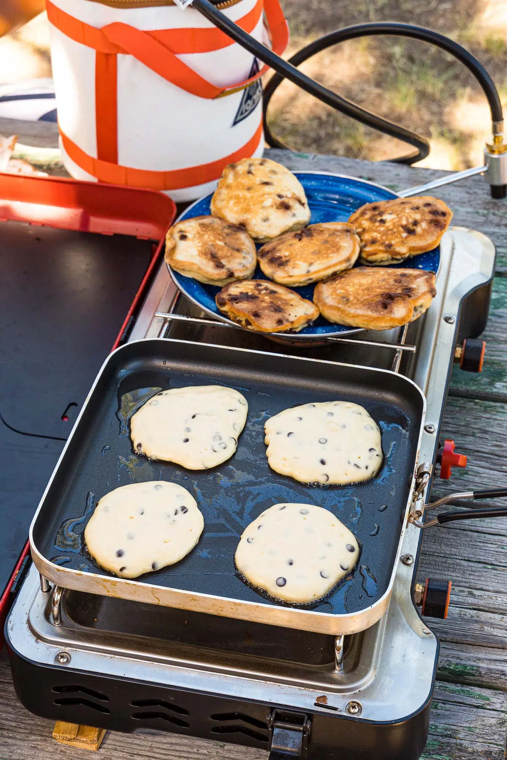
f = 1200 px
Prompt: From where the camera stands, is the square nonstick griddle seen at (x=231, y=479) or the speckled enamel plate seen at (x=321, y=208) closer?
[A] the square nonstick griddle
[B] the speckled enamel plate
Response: [A]

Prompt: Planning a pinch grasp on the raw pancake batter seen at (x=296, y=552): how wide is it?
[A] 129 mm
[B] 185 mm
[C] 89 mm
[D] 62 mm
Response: [C]

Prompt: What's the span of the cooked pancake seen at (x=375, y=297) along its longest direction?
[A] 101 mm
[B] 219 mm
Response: [A]

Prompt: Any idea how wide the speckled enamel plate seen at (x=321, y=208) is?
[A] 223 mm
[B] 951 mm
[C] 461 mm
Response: [A]

